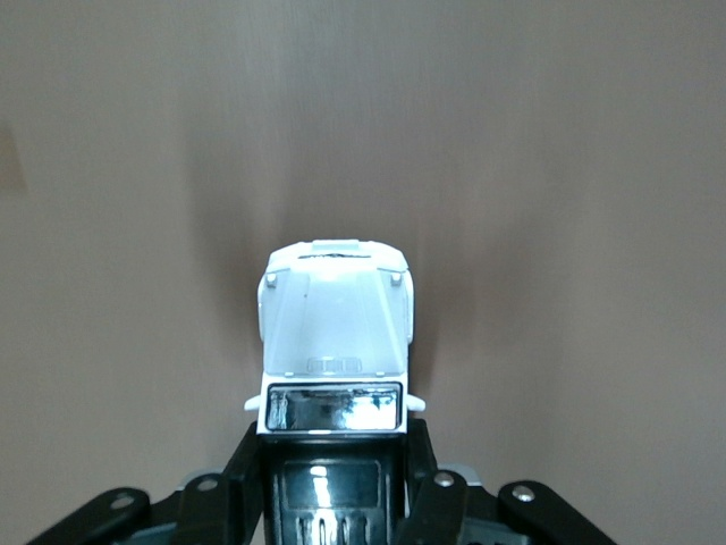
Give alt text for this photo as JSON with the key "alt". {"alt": "A white and black toy vehicle between black gripper fingers, above a plain greyish-beige surface."}
What's the range from the camera to the white jeep toy at (334, 341)? 14.3 centimeters
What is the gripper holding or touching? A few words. A white and black toy vehicle
Calculate the distance from point (52, 132) to the white jeep toy at (334, 341). 12.2 centimeters
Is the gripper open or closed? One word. Open
Work out how far point (250, 211) is from the camera's viewpoint. 15.8 centimeters
